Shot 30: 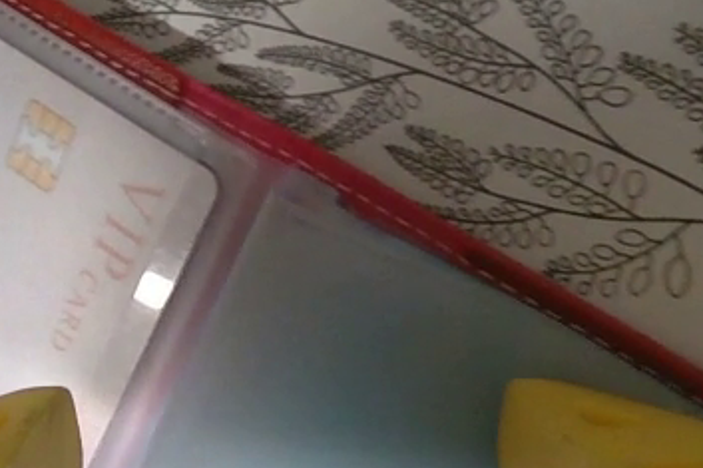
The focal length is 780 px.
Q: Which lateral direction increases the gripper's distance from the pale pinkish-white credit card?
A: right
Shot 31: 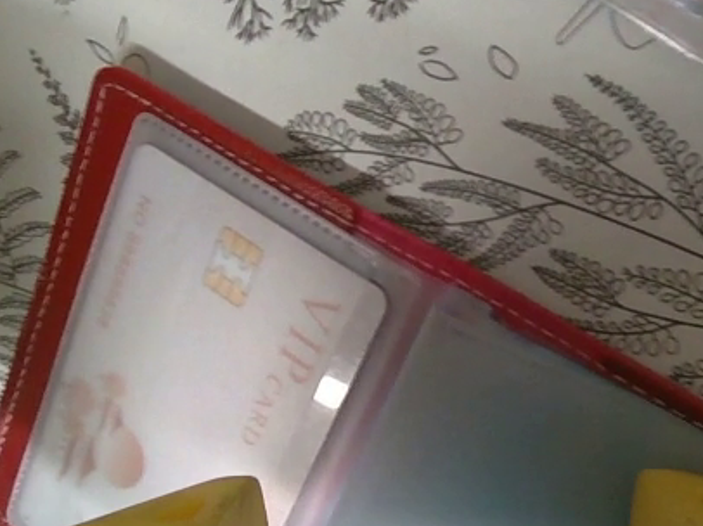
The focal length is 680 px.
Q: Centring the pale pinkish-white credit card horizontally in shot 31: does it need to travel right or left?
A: right
